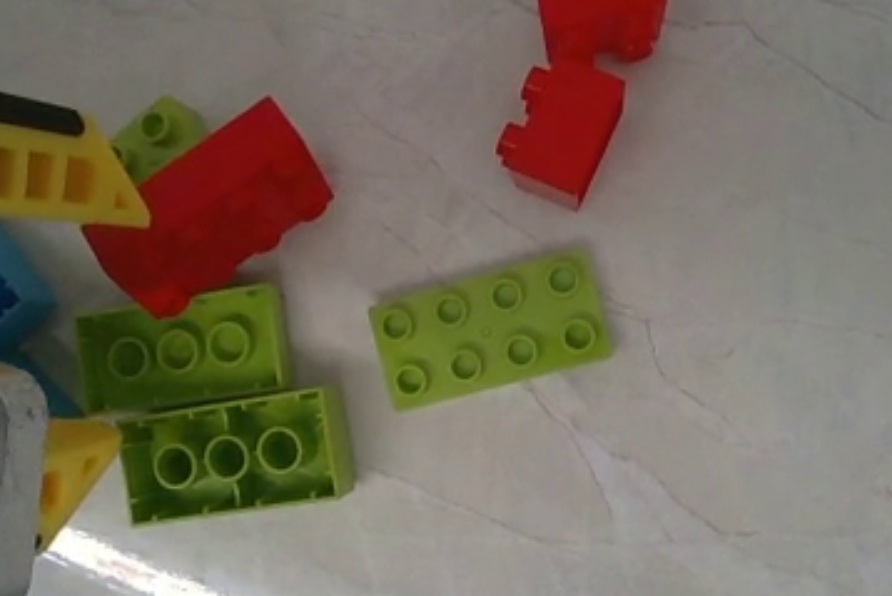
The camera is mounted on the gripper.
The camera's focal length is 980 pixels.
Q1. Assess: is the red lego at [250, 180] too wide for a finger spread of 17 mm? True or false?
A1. True

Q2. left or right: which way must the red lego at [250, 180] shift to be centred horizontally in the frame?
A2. Right

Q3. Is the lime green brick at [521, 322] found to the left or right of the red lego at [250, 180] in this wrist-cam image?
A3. Right

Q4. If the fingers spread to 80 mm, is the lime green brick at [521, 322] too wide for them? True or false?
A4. False

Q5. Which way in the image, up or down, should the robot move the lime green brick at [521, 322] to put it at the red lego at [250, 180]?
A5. Up

